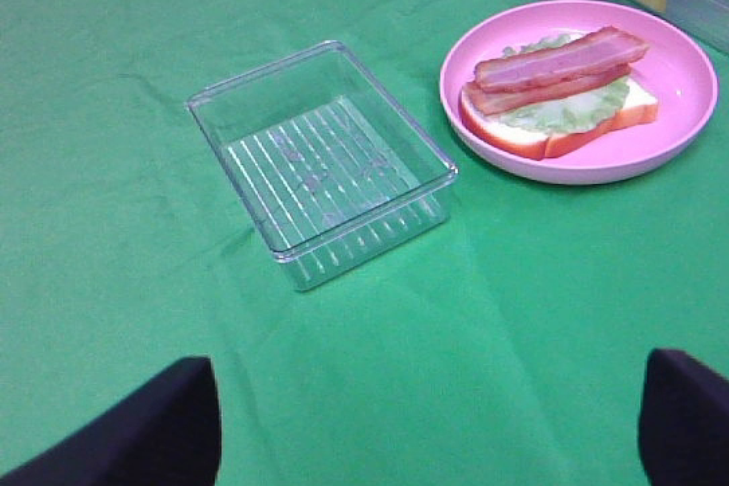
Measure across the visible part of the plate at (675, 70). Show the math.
True size ~ 20.7 cm
Edges: (441, 91), (717, 91)
Size in the image = 717 - 441 = 276 px
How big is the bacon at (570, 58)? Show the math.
True size ~ 13.6 cm
Edges: (478, 84), (641, 39)
Size in the image = sqrt((641 - 478)**2 + (84 - 39)**2) = 169 px
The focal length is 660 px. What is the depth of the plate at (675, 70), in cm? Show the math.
Distance from the camera = focal length * true size / size in the image = 660 * 20.7 / 276 = 49.5 cm
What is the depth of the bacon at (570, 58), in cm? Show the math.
Distance from the camera = focal length * true size / size in the image = 660 * 13.6 / 169 = 53.1 cm
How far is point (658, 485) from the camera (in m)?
0.114
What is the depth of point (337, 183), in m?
0.503
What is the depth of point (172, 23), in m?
0.669
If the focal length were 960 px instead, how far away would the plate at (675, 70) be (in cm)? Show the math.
Distance from the camera = focal length * true size / size in the image = 960 * 20.7 / 276 = 72.0 cm
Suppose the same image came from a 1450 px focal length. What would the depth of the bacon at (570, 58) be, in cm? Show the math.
Distance from the camera = focal length * true size / size in the image = 1450 * 13.6 / 169 = 116.7 cm
